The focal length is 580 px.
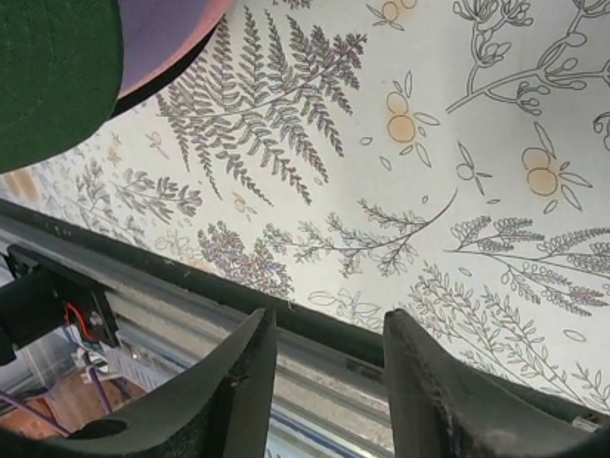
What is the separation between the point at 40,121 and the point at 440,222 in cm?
14.8

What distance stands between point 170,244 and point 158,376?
0.568 ft

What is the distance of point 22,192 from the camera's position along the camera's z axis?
0.567 metres

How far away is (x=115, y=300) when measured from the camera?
1.698 feet

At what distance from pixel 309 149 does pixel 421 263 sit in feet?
0.238

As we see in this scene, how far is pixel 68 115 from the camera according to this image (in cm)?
15.8

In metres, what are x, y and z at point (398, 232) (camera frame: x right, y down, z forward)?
(0.041, 0.002, 0.250)

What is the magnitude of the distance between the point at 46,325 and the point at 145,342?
13.0cm

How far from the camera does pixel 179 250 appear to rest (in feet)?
1.297

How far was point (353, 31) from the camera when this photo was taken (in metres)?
0.220

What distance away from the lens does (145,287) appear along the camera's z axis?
1.538ft

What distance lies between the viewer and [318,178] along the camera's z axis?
0.886 feet

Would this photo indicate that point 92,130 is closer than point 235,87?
Yes

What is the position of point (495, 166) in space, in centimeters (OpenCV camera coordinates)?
(6.8, -2.2, 20.3)

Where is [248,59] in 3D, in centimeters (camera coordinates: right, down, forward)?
(-2.6, -7.7, 26.8)

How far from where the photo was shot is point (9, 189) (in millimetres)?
588

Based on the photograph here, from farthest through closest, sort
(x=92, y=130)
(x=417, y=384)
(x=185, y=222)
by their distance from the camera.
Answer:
(x=185, y=222)
(x=92, y=130)
(x=417, y=384)

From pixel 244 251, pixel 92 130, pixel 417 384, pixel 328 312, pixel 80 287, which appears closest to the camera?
pixel 417 384

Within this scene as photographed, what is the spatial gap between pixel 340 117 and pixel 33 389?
82.8cm

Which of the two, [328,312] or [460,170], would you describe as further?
[328,312]

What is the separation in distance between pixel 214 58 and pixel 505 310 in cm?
17.9

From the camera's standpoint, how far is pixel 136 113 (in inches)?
14.03

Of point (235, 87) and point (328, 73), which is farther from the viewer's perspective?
point (235, 87)
